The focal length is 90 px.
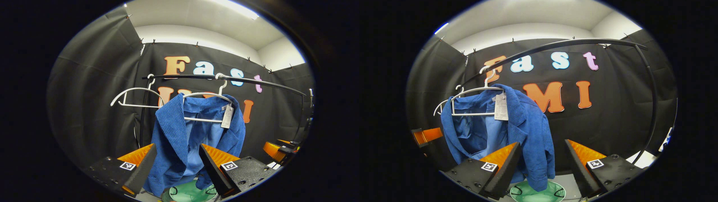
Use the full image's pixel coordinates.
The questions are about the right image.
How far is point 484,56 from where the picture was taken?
886mm

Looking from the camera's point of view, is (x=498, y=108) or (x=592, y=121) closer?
(x=498, y=108)

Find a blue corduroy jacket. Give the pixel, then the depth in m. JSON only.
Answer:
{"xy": [525, 132], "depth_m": 0.303}

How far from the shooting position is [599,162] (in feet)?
0.18

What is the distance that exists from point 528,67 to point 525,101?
70.4cm

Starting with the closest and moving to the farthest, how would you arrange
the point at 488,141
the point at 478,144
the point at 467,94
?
the point at 488,141
the point at 478,144
the point at 467,94

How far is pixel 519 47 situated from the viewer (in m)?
0.95

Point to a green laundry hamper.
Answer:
(537, 196)

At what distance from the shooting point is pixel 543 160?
30.1 cm

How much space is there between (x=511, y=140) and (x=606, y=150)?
1301 mm

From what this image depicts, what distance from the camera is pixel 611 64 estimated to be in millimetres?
985

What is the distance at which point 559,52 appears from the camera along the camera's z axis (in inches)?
38.02

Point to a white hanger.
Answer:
(485,87)

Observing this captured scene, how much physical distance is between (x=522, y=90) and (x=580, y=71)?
0.70 metres

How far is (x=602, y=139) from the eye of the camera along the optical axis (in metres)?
0.84

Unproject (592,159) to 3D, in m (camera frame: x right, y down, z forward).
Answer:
(0.059, 0.074, 0.069)

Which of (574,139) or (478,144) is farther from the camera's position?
(574,139)

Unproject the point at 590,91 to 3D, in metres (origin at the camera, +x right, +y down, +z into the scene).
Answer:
(0.568, -0.118, 0.904)

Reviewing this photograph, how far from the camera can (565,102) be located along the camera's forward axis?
0.88 m

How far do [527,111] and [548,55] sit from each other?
0.90m

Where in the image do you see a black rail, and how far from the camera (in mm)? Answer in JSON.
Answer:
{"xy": [556, 44], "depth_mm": 177}
